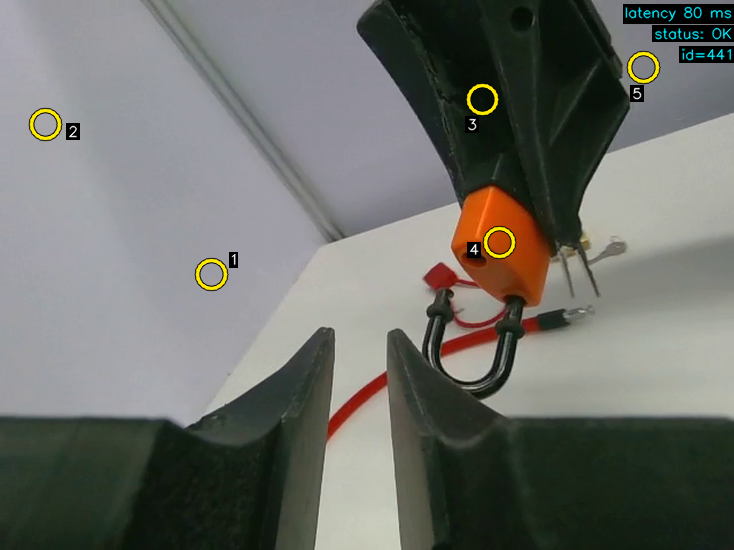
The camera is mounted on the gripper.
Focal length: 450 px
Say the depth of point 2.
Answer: 57.7 cm.
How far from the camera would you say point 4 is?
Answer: 15.2 cm.
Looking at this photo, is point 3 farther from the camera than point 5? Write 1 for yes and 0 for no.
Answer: 0
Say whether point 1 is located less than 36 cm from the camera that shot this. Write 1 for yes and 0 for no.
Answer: 0
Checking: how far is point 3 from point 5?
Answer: 47.5 cm.
